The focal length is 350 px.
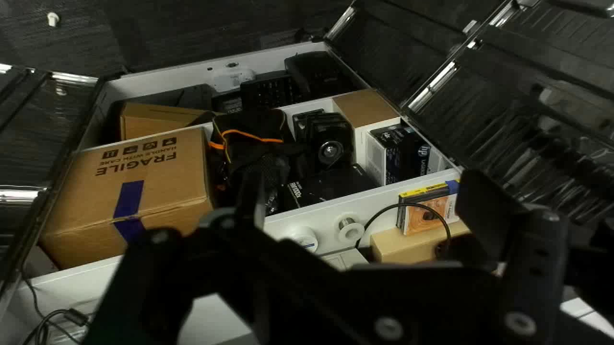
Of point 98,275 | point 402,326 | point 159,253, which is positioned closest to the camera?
point 402,326

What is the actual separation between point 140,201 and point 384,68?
69.1 centimetres

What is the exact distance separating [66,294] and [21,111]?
62.6cm

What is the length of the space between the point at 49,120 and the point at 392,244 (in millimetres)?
960

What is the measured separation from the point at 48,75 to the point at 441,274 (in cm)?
145.9

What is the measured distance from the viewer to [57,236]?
690 mm

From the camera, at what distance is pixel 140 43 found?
1.40 metres

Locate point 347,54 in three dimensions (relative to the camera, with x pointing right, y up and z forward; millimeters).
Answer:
(130, 395, 1153)

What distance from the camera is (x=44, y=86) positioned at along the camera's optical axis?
1107mm

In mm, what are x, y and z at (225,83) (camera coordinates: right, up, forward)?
(-308, 343, 1314)

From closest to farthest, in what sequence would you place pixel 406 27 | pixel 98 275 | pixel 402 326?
pixel 402 326
pixel 98 275
pixel 406 27

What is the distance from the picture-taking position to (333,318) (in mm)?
72

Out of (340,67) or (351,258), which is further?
(340,67)

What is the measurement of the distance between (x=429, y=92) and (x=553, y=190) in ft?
1.14

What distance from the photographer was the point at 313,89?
110.8 centimetres

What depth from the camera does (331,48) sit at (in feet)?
4.10

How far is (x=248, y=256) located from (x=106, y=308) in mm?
34

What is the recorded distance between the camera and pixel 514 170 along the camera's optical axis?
608 mm

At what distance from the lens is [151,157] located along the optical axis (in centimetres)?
86.9

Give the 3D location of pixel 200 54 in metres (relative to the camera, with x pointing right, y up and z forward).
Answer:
(-0.447, 0.502, 1.466)

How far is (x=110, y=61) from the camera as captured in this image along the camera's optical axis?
1.41 meters

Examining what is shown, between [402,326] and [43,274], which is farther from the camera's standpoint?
[43,274]

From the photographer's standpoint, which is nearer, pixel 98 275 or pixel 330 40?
pixel 98 275
